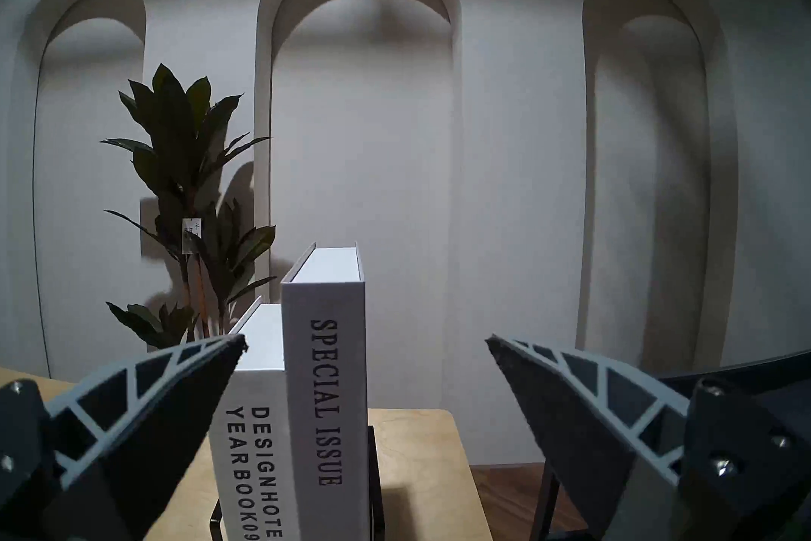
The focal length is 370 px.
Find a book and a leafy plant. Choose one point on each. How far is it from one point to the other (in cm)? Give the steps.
Book: pixel (322, 291), depth ~ 17.1 cm
Leafy plant: pixel (181, 163), depth ~ 116.1 cm
Offset in the image plane ~ 65.7 cm
Depth offset = 116.1 - 17.1 = 99.0 cm
Straight-line distance = sqrt(offset in the image plane**2 + depth offset**2) = sqrt(65.7**2 + 99.0**2) = 118.8 cm
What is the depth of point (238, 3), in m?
1.35
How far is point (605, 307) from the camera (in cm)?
159.1
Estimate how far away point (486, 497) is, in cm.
130.4
